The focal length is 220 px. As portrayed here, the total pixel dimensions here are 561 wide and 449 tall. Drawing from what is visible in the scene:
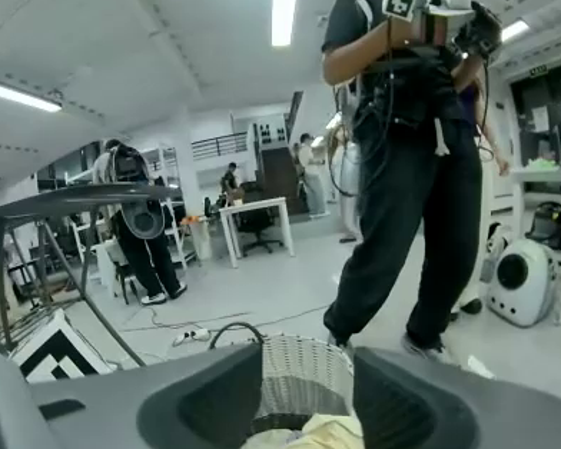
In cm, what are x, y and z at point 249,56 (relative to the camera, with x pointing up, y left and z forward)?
(243.7, 50.8, 275.6)

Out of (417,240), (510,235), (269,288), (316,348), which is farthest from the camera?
(417,240)

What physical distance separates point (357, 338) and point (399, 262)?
63.0 centimetres

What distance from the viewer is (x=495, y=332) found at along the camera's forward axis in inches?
25.45

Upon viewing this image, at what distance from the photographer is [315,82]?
3.422 metres

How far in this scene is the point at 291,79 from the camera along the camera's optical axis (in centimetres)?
339.4

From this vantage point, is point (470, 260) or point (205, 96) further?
point (205, 96)

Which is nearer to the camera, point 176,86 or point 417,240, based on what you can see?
point 417,240

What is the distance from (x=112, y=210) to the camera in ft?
6.086

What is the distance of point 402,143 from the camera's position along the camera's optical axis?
50.3 cm

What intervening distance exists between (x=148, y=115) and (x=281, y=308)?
3.953 meters

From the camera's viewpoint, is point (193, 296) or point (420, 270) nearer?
point (420, 270)

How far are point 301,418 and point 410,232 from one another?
0.630 m

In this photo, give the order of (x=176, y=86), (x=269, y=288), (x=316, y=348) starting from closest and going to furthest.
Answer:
1. (x=316, y=348)
2. (x=269, y=288)
3. (x=176, y=86)

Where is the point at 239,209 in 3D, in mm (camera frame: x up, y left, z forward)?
(184, 498, 2643)

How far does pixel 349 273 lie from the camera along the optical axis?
2.131ft

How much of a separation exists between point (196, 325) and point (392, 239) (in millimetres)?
1444

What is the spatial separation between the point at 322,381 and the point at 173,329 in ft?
4.449

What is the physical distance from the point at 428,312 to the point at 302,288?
1.173m

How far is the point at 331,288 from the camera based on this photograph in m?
1.637

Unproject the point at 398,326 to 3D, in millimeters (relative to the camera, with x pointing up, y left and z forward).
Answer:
(-546, -620, 963)

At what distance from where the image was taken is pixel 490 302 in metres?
0.773

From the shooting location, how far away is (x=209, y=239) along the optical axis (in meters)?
3.724
